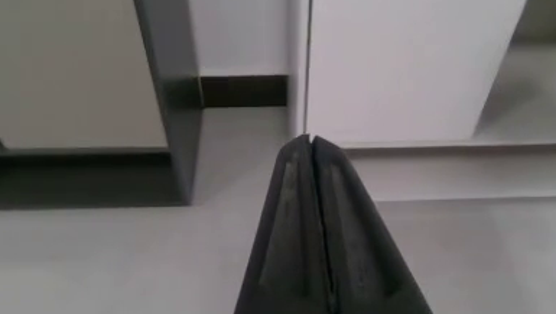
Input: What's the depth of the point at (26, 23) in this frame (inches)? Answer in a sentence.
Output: The point at (26, 23) is at a depth of 23.2 inches.
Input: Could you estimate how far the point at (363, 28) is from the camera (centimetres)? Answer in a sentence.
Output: Looking through the camera, the point at (363, 28) is about 61.5 centimetres away.
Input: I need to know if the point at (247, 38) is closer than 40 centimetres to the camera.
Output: no
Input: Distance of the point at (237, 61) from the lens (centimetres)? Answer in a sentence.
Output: In this image, the depth of the point at (237, 61) is roughly 99.2 centimetres.
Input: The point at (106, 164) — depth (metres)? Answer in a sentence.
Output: From the lens, the point at (106, 164) is about 0.885 metres away.
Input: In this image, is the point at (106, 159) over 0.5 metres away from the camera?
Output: yes
